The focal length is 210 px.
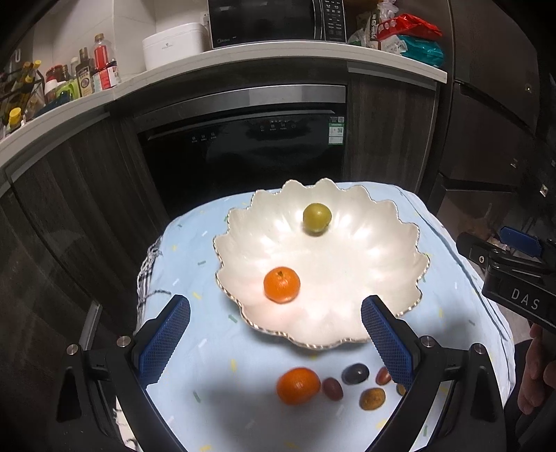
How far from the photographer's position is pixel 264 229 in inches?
13.43

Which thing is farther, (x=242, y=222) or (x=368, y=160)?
(x=368, y=160)

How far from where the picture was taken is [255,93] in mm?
439

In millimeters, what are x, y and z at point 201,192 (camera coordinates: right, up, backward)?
(-231, 138, -631)

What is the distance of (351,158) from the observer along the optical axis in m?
0.580

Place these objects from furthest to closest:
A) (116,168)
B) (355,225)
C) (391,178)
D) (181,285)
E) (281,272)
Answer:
(391,178), (116,168), (355,225), (181,285), (281,272)

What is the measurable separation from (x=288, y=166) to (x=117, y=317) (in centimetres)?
62.2

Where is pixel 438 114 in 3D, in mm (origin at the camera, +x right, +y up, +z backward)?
(524, 392, -448)

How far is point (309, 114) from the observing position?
0.487m

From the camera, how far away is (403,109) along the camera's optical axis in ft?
1.507

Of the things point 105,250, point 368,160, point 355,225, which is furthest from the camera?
point 368,160

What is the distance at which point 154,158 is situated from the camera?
1.728 feet

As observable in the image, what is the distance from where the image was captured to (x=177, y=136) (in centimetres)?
49.5

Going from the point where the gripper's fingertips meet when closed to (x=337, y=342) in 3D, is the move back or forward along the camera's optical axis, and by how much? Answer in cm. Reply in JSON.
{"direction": "forward", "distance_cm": 4.3}

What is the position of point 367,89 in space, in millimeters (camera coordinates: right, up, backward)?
(247, 391, -430)

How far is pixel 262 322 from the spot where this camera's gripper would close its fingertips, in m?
0.095

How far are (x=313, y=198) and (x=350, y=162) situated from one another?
31.6cm

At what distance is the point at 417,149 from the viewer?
0.550m

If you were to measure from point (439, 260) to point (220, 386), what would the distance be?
1.241ft

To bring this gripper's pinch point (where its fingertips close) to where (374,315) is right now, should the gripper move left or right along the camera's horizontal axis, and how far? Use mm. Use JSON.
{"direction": "right", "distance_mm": 48}

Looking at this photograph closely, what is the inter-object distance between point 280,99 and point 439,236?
0.476m

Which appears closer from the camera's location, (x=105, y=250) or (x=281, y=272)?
(x=281, y=272)

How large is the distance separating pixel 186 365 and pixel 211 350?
0.040m

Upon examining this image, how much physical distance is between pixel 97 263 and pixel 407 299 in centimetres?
57.4

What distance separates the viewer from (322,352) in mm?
219

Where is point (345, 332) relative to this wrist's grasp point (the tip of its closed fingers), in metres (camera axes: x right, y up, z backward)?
(0.078, -0.073, -0.081)

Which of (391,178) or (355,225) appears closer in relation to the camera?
(355,225)
